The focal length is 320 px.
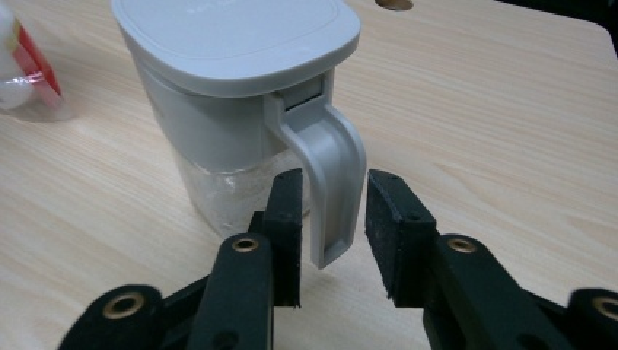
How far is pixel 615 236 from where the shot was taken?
7.64 inches

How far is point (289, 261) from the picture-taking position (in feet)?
0.250

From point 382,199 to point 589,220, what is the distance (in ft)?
0.648

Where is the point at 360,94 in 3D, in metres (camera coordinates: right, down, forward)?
(0.045, -0.070, 0.274)

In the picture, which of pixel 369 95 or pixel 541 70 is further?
pixel 541 70

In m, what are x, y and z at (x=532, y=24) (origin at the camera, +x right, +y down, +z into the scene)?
(0.273, -0.183, 0.382)

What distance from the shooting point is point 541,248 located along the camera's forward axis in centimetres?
18.6

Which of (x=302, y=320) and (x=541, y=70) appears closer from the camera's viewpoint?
(x=302, y=320)

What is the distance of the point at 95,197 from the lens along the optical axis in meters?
0.194

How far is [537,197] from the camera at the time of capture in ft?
0.692

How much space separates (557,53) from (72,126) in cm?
46.6

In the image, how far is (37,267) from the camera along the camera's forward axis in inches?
6.48

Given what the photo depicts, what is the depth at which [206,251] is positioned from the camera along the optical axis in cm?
17.5

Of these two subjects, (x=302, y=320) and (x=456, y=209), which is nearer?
(x=302, y=320)

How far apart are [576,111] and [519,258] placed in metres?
0.178

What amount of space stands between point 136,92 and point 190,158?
6.90 inches

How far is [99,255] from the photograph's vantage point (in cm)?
17.0

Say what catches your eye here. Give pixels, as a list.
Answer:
- side handle (335,175)
